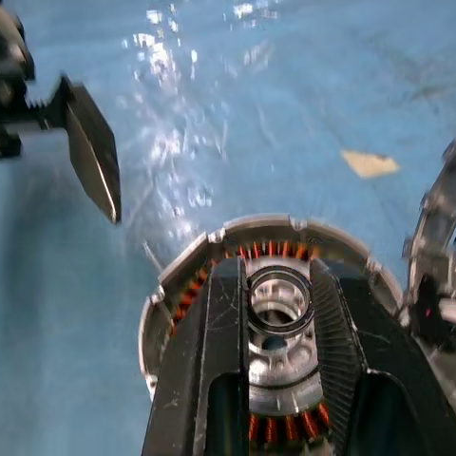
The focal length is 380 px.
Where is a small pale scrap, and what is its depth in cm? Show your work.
Position in the image: (369, 165)
Edge pixels: (348, 162), (397, 171)
Span in pixels = √((397 − 348)² + (171 − 162)²) = 50 px
Actual span ≈ 2.7 cm
Distance = focal length × actual span ÷ span in pixels = 380 × 2.7 ÷ 50 = 20.5 cm
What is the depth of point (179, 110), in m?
0.274
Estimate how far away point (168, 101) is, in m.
0.284
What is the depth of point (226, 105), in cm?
27.1
